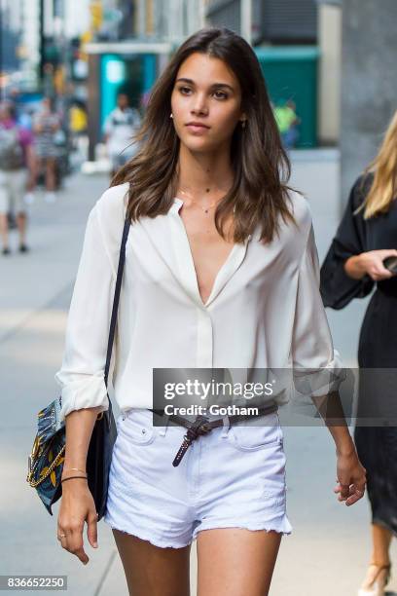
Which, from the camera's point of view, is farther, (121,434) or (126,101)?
(126,101)

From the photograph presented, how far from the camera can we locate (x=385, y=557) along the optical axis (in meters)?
4.85

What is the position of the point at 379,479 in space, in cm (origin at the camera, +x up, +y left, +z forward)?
(-64, -64, 468)

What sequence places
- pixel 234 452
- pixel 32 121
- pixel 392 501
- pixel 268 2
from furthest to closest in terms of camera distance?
pixel 268 2
pixel 32 121
pixel 392 501
pixel 234 452

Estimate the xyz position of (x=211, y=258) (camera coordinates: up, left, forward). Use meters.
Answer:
(0.09, -0.03, 3.13)

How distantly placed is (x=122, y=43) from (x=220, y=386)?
2916 centimetres

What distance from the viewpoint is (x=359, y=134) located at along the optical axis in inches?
658

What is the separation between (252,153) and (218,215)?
20 centimetres

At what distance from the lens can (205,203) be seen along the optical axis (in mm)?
3217

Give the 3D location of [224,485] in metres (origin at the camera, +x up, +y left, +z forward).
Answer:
(-0.43, -0.06, 3.06)

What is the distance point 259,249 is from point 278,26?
1783 inches

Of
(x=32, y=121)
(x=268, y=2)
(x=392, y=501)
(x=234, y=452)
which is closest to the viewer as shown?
(x=234, y=452)

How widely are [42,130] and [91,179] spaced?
614 cm

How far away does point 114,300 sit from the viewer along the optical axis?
314 centimetres

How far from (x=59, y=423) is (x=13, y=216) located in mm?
17441

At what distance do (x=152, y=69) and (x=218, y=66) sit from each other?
27.9 m

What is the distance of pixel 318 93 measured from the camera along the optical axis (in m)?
47.8

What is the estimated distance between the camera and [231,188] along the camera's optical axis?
3.25m

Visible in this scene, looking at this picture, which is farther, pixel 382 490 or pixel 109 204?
pixel 382 490

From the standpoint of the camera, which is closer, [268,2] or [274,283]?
[274,283]

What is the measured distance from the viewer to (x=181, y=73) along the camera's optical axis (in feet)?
10.4

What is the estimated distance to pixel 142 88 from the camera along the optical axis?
30.1 meters

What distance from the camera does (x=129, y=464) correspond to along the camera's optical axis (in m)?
3.11
